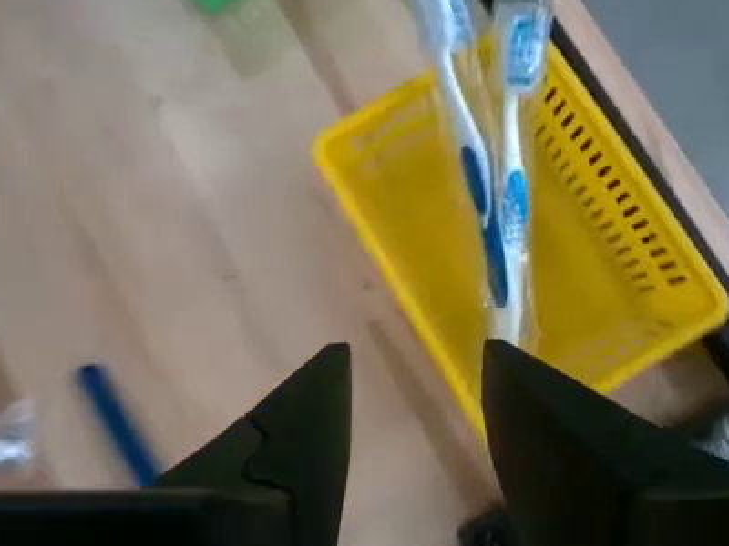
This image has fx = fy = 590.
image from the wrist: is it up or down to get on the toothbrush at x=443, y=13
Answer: up
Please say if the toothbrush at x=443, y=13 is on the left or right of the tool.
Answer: right
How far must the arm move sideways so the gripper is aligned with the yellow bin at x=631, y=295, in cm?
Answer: 11.5 centimetres right
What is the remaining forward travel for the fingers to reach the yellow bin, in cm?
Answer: about 16.1 centimetres
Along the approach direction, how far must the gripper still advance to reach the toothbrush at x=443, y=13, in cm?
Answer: about 15.7 centimetres
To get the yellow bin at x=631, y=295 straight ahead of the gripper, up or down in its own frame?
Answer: down
